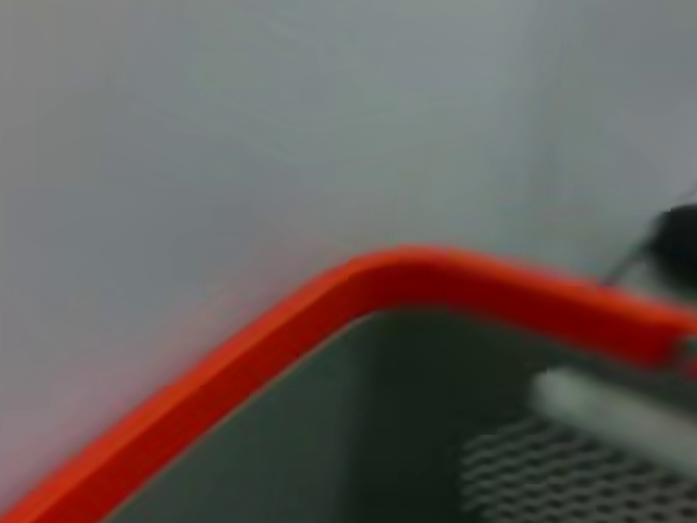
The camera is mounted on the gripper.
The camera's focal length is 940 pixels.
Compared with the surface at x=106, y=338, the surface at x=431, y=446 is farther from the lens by 114 mm.
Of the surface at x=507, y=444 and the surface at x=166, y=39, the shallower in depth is the surface at x=166, y=39.
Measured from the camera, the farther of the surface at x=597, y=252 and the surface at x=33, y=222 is the surface at x=597, y=252.
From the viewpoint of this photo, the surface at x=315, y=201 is 359 mm away.
